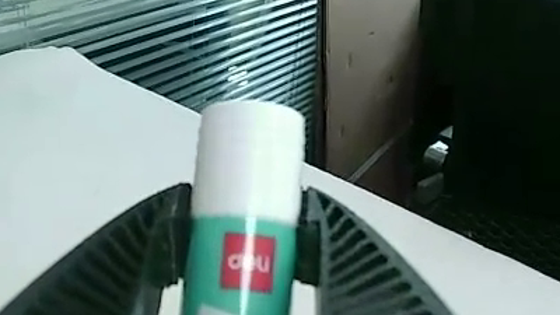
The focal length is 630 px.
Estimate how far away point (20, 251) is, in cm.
45.3
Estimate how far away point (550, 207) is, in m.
0.68
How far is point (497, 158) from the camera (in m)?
0.71
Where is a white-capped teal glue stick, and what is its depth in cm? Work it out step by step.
Pixel: (245, 199)
Endpoints: (187, 269), (292, 277)
Span in pixels = √((292 - 187)² + (277 - 269)²) = 105 px
True span ≈ 2.1 cm
Depth = focal length × true span / span in pixels = 630 × 2.1 / 105 = 12.6 cm
